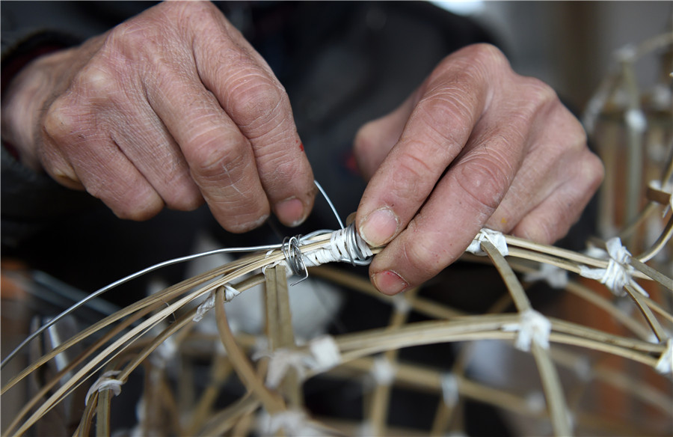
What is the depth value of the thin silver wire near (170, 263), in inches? 7.9 in
